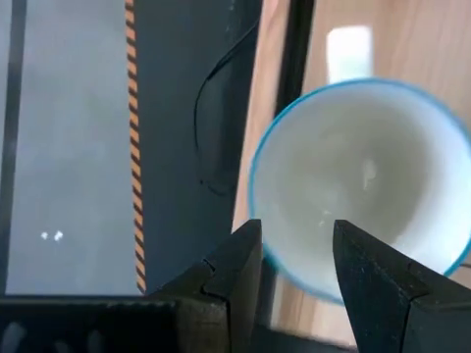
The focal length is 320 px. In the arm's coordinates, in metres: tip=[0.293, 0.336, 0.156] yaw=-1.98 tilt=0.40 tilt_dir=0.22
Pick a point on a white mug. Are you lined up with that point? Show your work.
White mug: pixel (326, 165)
Spot straight below the gripper: (309, 225)
Error right in the image ≈ 0.006 m
Error up in the image ≈ 0.024 m
Image right, in the arm's axes = (cos(yaw), sin(yaw)) = (cos(-1.98), sin(-1.98)) = (-0.398, -0.917)
Image up, in the arm's axes = (-sin(yaw), cos(yaw)) = (0.917, -0.398)
Move = error right × image right + error up × image up = 0.006 × (-0.398, -0.917) + 0.024 × (0.917, -0.398) = (0.020, -0.015) m
Goal = tip + move = (0.293, 0.336) + (0.020, -0.015) = (0.313, 0.321) m
Length of the move = √(0.020² + (-0.015)²) = 0.025 m
Lined up (within 0.02 m)? 0.025 ≥ 0.02, so no
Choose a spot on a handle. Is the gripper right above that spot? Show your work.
Handle: pixel (350, 47)
Spot straight below the gripper: (309, 225)
Error right in the image ≈ 0.015 m
Error up in the image ≈ 0.070 m
Image right, in the arm's axes = (cos(yaw), sin(yaw)) = (cos(-1.98), sin(-1.98)) = (-0.398, -0.917)
Image up, in the arm's axes = (-sin(yaw), cos(yaw)) = (0.917, -0.398)
Move = error right × image right + error up × image up = 0.015 × (-0.398, -0.917) + 0.070 × (0.917, -0.398) = (0.058, -0.042) m
Goal = tip + move = (0.293, 0.336) + (0.058, -0.042) = (0.351, 0.294) m
Length of the move = √(0.058² + (-0.042)²) = 0.072 m
Lined up (within 0.02 m)? 0.072 ≥ 0.02, so no
